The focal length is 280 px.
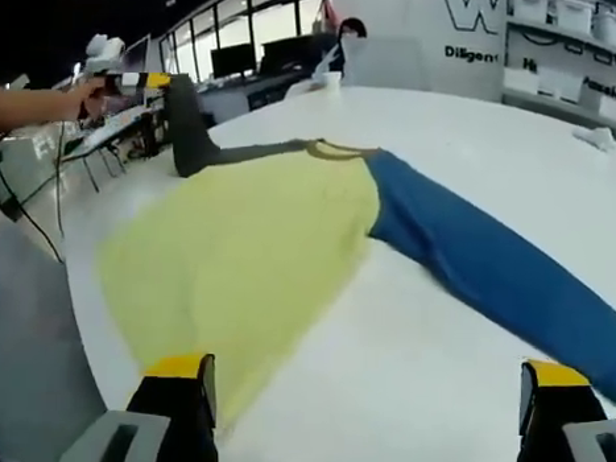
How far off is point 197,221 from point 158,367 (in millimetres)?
285

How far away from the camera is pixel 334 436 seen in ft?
0.44

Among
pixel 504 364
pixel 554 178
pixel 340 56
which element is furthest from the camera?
pixel 340 56

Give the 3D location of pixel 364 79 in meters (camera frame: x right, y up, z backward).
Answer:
(0.239, 0.714, -1.158)

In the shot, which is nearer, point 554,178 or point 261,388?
point 261,388

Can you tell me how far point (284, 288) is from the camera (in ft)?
0.77

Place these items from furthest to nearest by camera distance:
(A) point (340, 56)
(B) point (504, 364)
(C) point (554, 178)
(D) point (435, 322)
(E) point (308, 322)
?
(A) point (340, 56), (C) point (554, 178), (E) point (308, 322), (D) point (435, 322), (B) point (504, 364)

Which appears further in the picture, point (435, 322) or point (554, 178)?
point (554, 178)

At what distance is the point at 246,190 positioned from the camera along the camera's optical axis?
395mm

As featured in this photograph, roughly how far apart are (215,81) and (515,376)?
10.444ft

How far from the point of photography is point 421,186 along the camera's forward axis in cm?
32.9

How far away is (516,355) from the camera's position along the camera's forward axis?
5.53 inches

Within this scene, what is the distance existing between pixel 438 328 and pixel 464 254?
0.282 ft

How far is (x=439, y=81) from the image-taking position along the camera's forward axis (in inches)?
84.18

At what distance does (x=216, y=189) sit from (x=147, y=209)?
0.14m

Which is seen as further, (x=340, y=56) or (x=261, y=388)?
(x=340, y=56)

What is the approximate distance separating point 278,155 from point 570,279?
1.532ft

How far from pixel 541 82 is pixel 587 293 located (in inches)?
84.99

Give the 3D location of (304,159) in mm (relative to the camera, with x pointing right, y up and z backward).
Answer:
(-9, 118, -452)

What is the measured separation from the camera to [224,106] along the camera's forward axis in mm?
2295

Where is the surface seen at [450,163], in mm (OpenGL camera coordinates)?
(219, 109, -386)

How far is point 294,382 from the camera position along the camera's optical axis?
168mm

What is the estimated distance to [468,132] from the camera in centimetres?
49.8
